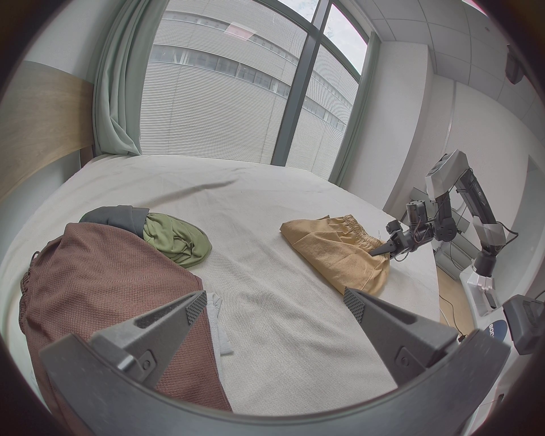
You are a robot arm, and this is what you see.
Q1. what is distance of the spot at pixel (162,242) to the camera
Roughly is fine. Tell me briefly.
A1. Its depth is about 20 cm.

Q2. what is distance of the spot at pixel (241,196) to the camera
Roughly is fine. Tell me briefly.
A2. It's about 51 cm away.

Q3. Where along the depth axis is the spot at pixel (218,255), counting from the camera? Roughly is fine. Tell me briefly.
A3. It's 26 cm away.

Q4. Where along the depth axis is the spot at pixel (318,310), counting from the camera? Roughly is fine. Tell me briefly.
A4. That's 21 cm.

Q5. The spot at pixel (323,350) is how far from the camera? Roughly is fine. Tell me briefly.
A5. Estimated at 15 cm.

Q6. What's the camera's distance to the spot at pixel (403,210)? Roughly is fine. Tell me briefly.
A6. Somewhere near 186 cm.

